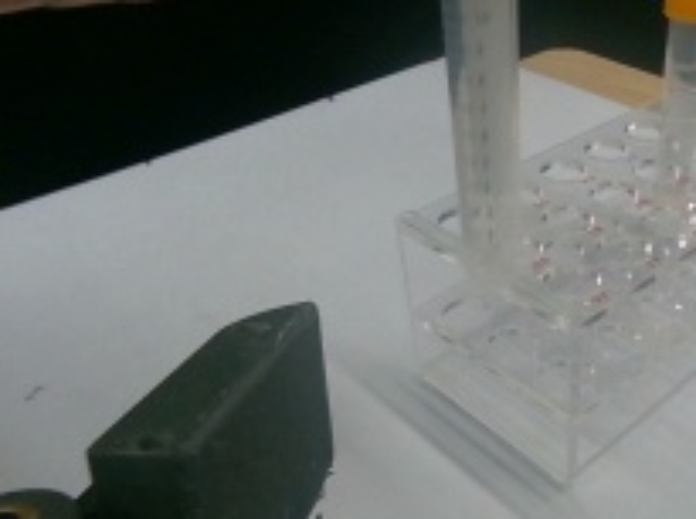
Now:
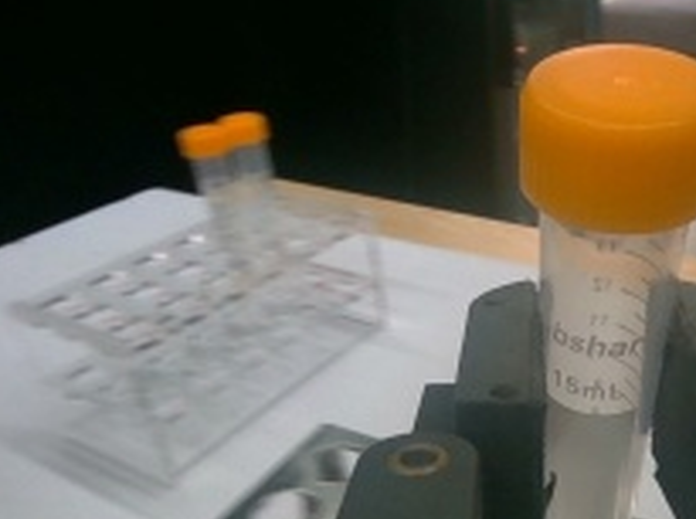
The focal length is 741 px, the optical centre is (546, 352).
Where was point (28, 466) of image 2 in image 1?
[382, 412]
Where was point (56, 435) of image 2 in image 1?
[407, 373]
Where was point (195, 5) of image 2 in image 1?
out of view
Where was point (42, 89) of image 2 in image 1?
out of view
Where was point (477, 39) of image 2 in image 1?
out of view
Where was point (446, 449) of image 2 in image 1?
on the gripper
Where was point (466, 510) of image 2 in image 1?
on the gripper
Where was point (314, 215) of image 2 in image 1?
out of view
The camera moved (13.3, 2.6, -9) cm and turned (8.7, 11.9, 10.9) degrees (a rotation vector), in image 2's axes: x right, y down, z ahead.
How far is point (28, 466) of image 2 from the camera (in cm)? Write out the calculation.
Match in image 1: (382, 412)
Lens distortion: small
Without the rotation = (382, 412) rotated by (-8.7, -11.9, -10.9) degrees = (231, 585)
Shift in x = 231 − 28 = 203 px
Pixels from centre = 231 − 546 = -315 px
Depth = (focal length × move right − pixels from centre × move ahead) / shift = (741 × 13.3 − (-315) × (-9)) / 203 = (9855.3 − 2835) / 203 = 7020.3 / 203 = 34.6 cm
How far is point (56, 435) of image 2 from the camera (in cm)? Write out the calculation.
Match in image 1: (407, 373)
Lens distortion: small
Without the rotation = (407, 373) rotated by (-8.7, -11.9, -10.9) degrees = (253, 536)
Shift in x = 253 − 56 = 197 px
Pixels from centre = 253 − 546 = -293 px
Depth = (focal length × move right − pixels from centre × move ahead) / shift = (741 × 13.3 − (-293) × (-9)) / 197 = (9855.3 − 2637) / 197 = 7218.3 / 197 = 36.6 cm
